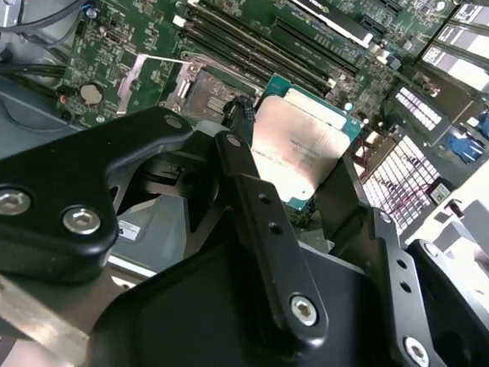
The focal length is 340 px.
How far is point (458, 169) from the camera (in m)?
0.225
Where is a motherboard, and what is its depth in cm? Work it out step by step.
Position in the image: (184, 40)
Opposite edges: (73, 47), (425, 47)
Size in pixels = 425 − 73 = 352 px
Physical size ≈ 32.9 cm
Distance from the camera = focal length × physical size ÷ size in pixels = 340 × 32.9 ÷ 352 = 31.8 cm
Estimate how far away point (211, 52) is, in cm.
31.1
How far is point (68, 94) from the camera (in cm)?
32.6
